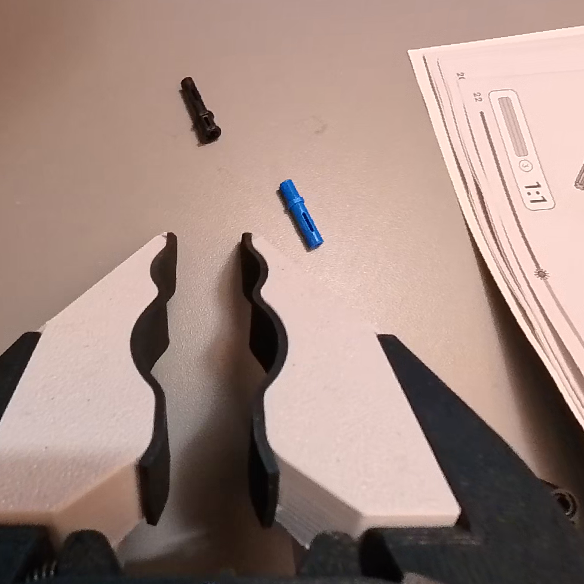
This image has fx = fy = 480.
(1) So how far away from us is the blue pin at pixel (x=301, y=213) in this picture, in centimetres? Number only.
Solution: 15.7
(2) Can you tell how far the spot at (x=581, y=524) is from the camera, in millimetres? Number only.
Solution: 151
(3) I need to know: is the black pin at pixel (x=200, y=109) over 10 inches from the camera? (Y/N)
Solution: N
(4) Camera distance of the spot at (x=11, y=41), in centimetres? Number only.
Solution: 15.8
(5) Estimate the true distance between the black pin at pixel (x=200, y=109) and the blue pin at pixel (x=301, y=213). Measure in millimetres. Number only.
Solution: 50
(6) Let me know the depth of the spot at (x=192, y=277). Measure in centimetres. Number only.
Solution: 14.9
